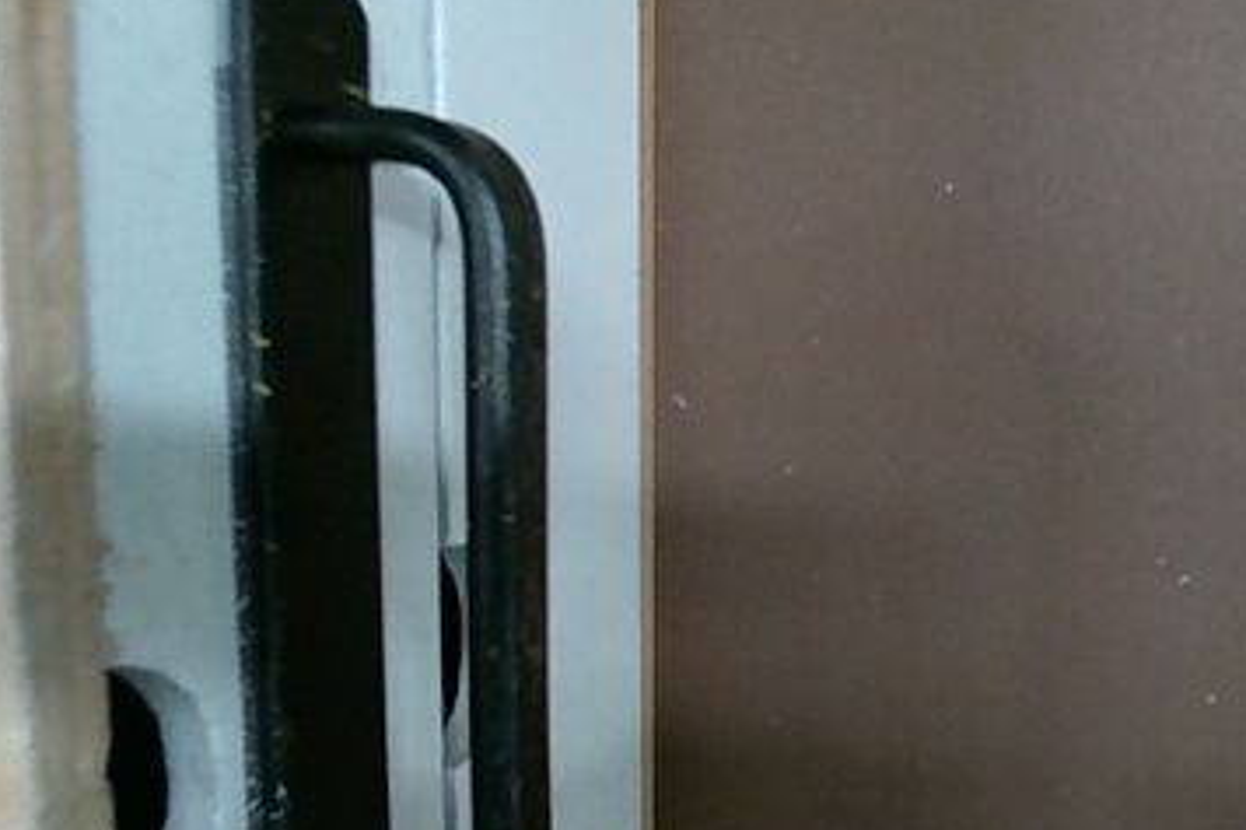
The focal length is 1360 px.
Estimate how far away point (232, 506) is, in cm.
17.3
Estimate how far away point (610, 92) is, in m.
0.302
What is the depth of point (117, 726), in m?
0.166
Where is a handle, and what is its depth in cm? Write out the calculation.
Position in the image: (302, 29)
Opposite edges: (261, 611), (544, 605)
Span in the image = sqrt((544 - 261)^2 + (611 - 605)^2) = 283 px
Physical span: about 3.6 cm
Distance = focal length * physical span / span in the image = 1360 * 3.6 / 283 = 17.3 cm
